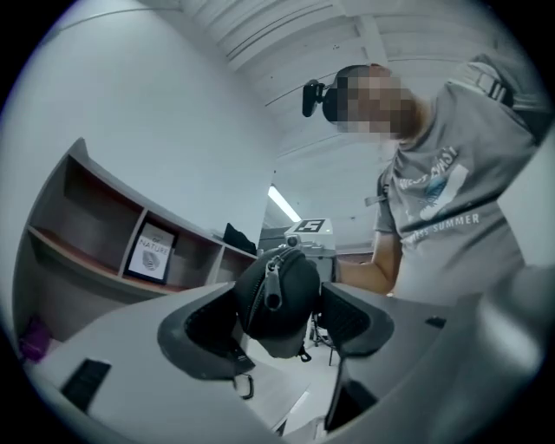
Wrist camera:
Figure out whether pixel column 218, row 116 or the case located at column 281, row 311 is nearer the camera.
The case located at column 281, row 311.
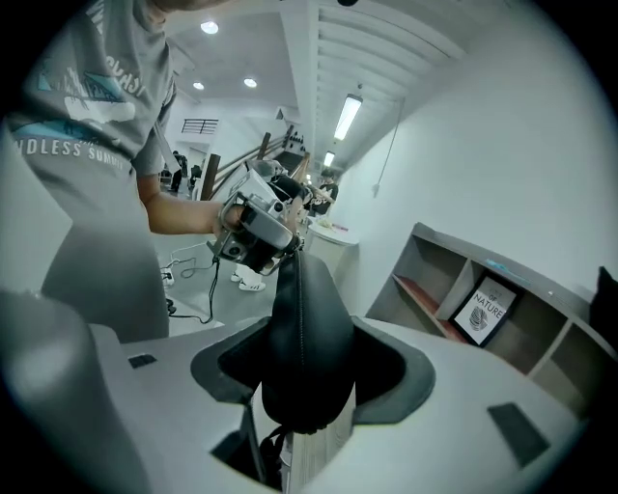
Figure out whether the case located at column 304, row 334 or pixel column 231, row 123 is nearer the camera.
The case located at column 304, row 334.
